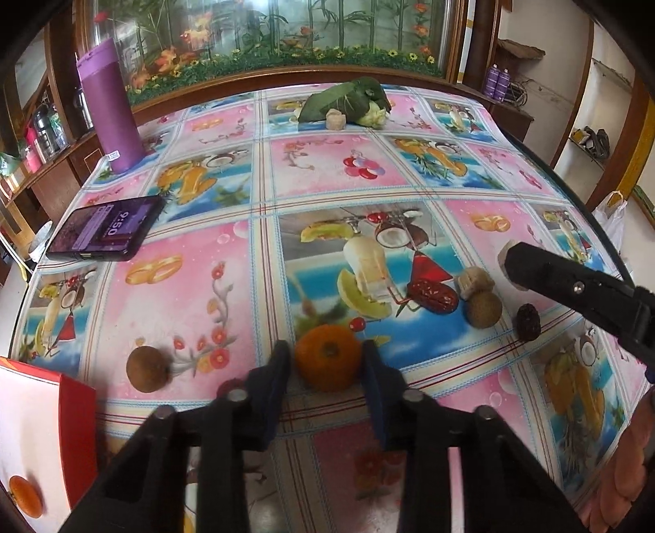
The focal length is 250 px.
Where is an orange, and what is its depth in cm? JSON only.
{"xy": [328, 352], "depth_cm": 10.3}
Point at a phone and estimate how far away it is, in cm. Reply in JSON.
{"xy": [130, 221], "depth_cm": 17.5}
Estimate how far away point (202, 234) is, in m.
0.175
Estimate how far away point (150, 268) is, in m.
0.158
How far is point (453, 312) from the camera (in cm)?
14.2
